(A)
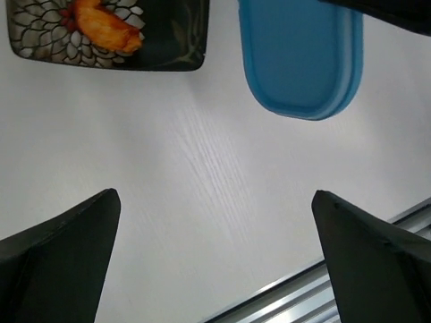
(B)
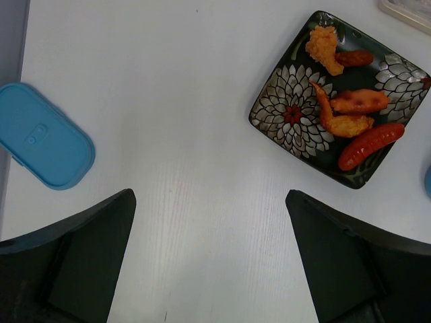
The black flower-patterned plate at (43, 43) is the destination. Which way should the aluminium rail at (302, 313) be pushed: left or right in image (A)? left
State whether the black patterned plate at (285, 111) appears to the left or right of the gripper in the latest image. right
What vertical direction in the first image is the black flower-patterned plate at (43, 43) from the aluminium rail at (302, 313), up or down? up
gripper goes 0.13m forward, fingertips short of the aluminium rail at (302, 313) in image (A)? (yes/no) No
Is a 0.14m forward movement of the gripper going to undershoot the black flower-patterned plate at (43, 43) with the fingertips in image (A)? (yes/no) Yes
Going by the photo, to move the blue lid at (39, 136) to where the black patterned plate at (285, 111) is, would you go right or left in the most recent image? right
